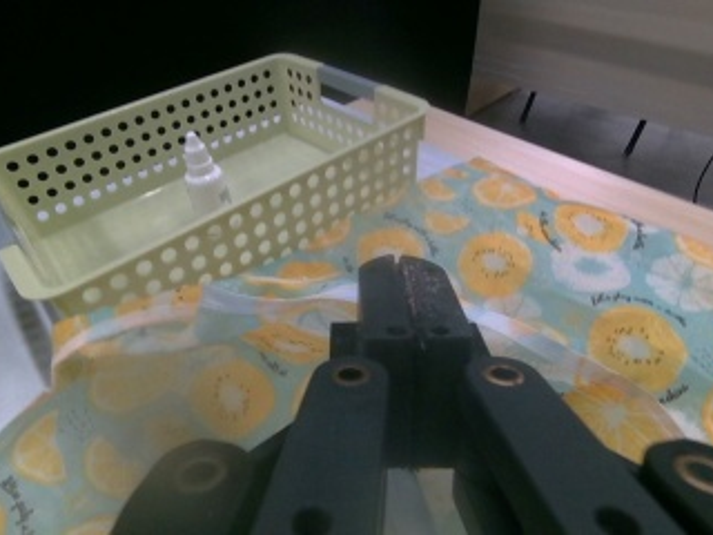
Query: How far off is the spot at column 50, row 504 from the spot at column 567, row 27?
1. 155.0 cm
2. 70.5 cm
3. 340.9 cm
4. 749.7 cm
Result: 1.
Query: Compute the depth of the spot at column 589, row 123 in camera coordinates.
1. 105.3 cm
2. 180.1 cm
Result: 2.
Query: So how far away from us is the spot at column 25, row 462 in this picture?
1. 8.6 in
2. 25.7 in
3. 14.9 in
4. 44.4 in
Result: 1.
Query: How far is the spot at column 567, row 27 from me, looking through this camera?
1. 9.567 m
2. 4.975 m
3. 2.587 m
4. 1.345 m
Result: 4.
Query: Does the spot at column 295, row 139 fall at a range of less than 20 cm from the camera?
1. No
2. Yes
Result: 1.
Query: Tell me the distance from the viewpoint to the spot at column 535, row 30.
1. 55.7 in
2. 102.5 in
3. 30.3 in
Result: 1.
